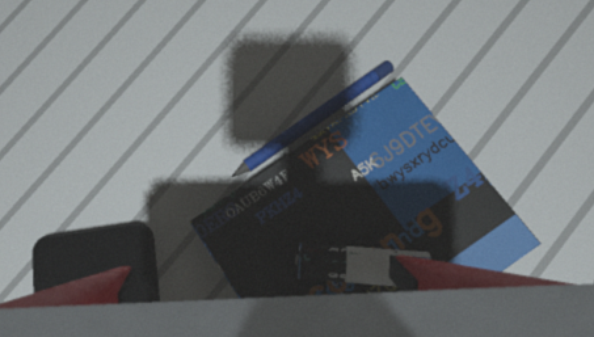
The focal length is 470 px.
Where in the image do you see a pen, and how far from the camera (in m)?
(315, 118), 0.294 m

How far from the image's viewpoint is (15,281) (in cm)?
27.5

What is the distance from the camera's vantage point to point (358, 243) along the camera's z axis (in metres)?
0.257

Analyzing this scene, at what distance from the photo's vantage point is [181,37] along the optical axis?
316 millimetres

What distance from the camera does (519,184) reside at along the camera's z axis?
294mm

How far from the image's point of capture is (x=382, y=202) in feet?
0.862

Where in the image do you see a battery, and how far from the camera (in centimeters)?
(348, 264), 23.6 centimeters

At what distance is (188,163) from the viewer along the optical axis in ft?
0.968

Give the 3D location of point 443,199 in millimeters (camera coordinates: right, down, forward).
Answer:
(78, 18, 264)

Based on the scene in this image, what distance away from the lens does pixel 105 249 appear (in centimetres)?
27.3

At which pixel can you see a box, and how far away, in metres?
[363,202], 0.263 metres

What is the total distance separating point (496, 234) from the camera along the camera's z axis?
25.9 cm
